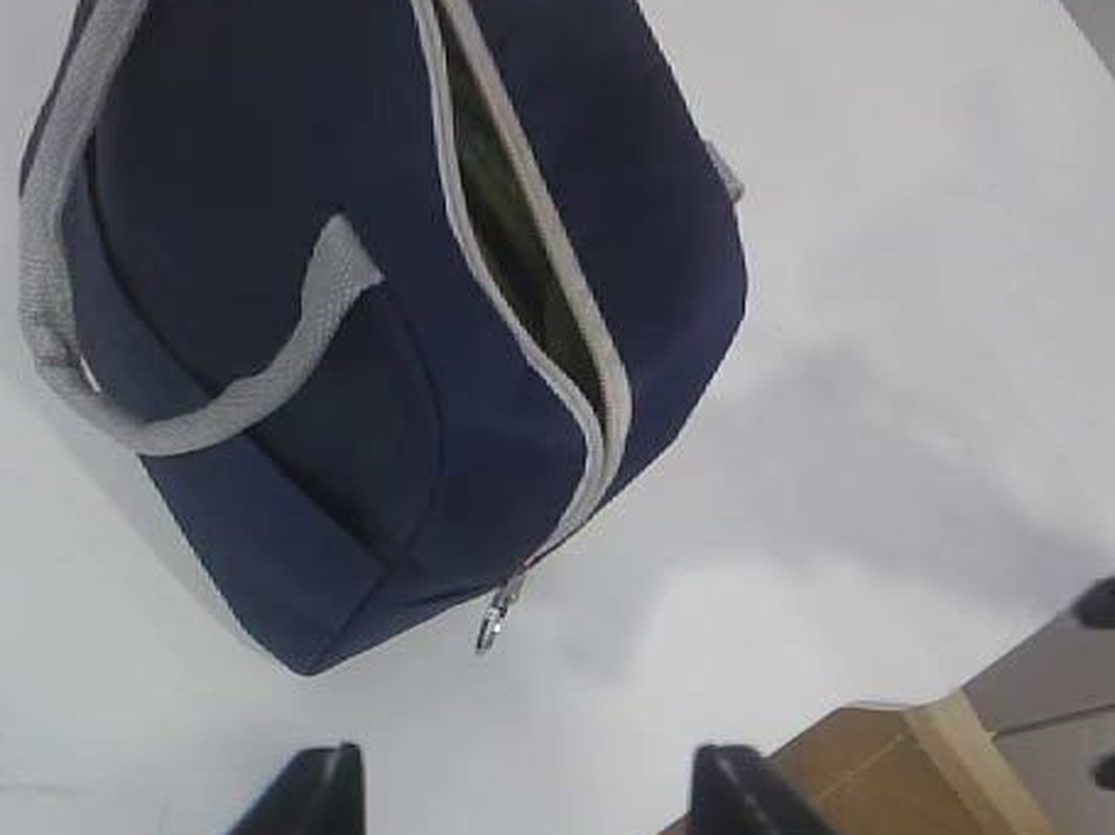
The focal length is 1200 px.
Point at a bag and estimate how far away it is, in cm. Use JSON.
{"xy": [388, 290], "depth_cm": 29.3}
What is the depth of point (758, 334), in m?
0.617
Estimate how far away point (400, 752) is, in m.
0.478
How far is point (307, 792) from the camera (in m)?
0.104
